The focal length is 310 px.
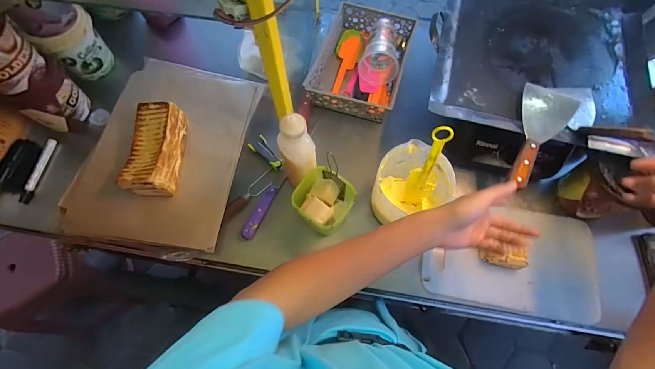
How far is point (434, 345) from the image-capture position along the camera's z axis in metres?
1.229

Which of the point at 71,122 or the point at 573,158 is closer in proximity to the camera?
the point at 573,158

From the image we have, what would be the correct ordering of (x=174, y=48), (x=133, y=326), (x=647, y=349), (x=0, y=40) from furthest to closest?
1. (x=133, y=326)
2. (x=174, y=48)
3. (x=0, y=40)
4. (x=647, y=349)

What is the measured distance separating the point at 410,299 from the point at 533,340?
3.002 feet

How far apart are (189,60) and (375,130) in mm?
604

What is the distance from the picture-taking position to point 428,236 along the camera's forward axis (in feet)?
1.296

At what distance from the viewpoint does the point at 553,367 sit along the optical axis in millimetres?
1150

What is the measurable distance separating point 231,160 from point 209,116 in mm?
117

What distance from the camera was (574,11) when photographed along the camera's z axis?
2.174 ft

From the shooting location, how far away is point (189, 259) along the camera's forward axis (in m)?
0.583

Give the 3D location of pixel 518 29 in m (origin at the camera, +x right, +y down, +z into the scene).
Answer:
(0.383, -0.312, 0.615)

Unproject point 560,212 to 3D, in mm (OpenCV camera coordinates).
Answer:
(485, 57, 636)

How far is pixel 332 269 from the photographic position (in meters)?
0.374

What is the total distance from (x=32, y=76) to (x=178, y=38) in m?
0.382

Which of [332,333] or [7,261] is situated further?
[7,261]

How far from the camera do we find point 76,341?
112.0 cm

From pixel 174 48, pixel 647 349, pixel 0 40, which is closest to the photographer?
pixel 647 349

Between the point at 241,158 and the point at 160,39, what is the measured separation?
0.479m

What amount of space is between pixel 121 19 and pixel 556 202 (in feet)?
3.752

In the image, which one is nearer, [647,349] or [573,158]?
[647,349]

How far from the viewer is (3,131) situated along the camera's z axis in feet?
2.083

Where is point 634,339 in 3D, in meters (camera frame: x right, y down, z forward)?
(0.353, 0.179, 0.352)

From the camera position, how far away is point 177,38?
0.859 meters
